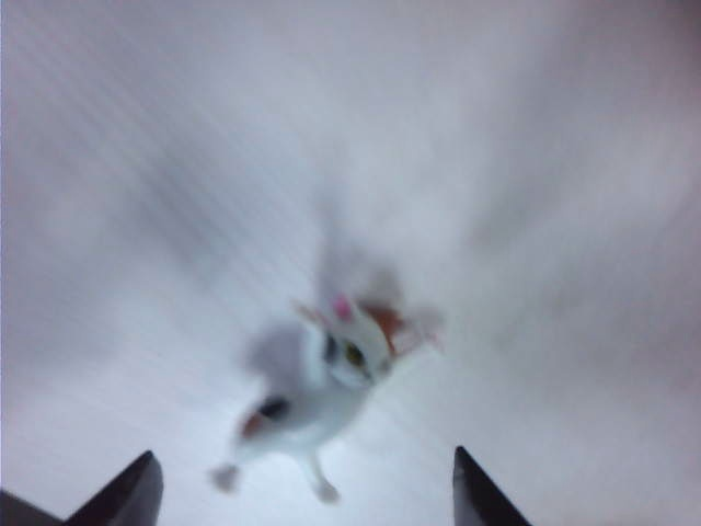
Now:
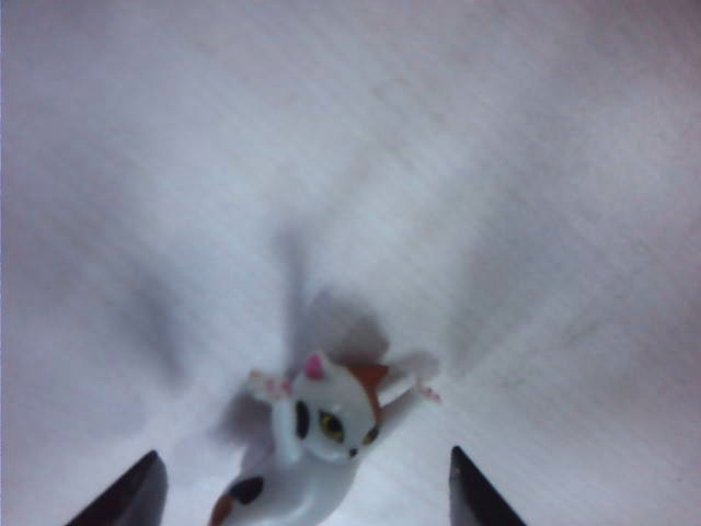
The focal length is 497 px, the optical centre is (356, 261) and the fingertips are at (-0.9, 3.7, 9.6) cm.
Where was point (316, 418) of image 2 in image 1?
[341, 347]
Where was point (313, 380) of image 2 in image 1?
[340, 316]
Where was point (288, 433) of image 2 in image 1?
[316, 355]
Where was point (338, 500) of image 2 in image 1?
[347, 423]
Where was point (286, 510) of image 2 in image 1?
[304, 423]
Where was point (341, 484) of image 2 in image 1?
[352, 409]
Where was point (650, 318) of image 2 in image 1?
[629, 293]
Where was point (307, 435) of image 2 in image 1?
[332, 360]
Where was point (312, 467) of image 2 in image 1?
[332, 390]
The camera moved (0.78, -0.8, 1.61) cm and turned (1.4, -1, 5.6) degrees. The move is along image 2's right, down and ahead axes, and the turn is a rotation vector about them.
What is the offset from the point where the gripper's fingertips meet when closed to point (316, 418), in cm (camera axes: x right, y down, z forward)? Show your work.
Match in image 1: (341, 347)
Lens distortion: small
Without the rotation = (341, 347) rotated by (-1.4, 1, -5.6) degrees = (359, 360)
Shift in y = 360 - 418 = -58 px
Pixels from centre = 360 - 261 = 99 px
Depth = (focal length × move down - pixels from centre × move ahead) / shift = (497 × (-0.8) - 99 × 1.61) / (-58) = (-397.6 - 159.39) / (-58) = -556.99 / (-58) = 9.6 cm
Right of the camera = (x - centre x) × depth / focal length = (316 - 356) × 9.6 / 497 = -0.8 cm
Down from the camera = (y - centre y) × depth / focal length = (418 - 261) × 9.6 / 497 = 3.0 cm
Offset = (right, down, depth) - fingertips = (-0.8, 3.0, 9.6) - (-0.9, 3.7, 9.6) = (0.1, -0.7, 0.0) cm
Between the fingers? yes
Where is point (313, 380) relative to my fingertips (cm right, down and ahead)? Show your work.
Match in image 1: (340, 316)
Lens distortion: small
Without the rotation = (340, 316) rotated by (-1.4, 1, -5.6) degrees = (355, 329)
Shift in y = 329 - 380 = -51 px
Pixels from centre = 329 - 261 = 68 px
Depth = (focal length × move down - pixels from centre × move ahead) / shift = (497 × (-0.8) - 68 × 1.61) / (-51) = (-397.6 - 109.48) / (-51) = -507.08 / (-51) = 9.9 cm
Right of the camera = (x - centre x) × depth / focal length = (313 - 356) × 9.9 / 497 = -0.9 cm
Down from the camera = (y - centre y) × depth / focal length = (380 - 261) × 9.9 / 497 = 2.4 cm
Offset = (right, down, depth) - fingertips = (-0.9, 2.4, 9.9) - (-0.9, 3.7, 9.6) = (0.0, -1.3, 0.3) cm
Between the fingers? maybe
